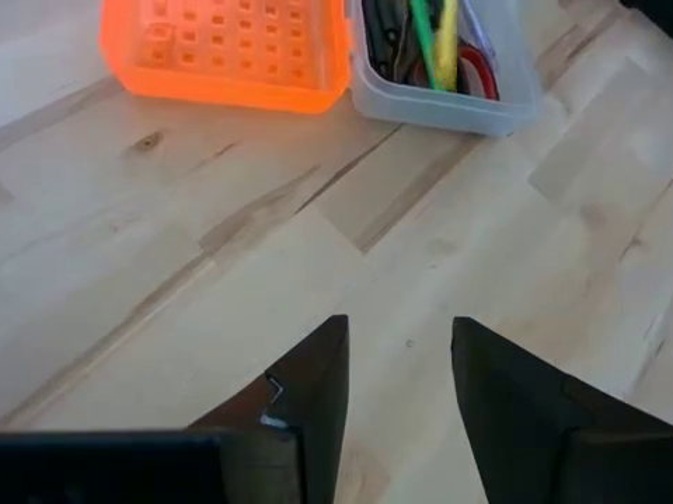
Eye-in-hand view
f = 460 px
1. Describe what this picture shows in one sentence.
Two dark gripper fingers reach over a light wooden surface, with an orange plastic basket and a clear container of pens or similar items at the top.
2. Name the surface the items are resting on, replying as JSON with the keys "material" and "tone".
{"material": "wood or wood-look", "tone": "light"}
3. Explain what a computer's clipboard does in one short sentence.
It temporarily holds copied or cut data so that it can be pasted elsewhere.
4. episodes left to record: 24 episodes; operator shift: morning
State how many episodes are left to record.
24 episodes
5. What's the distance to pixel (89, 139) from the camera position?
247 millimetres
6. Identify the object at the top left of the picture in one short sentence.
It is a bright orange plastic basket or tray with rows of small holes in its base.
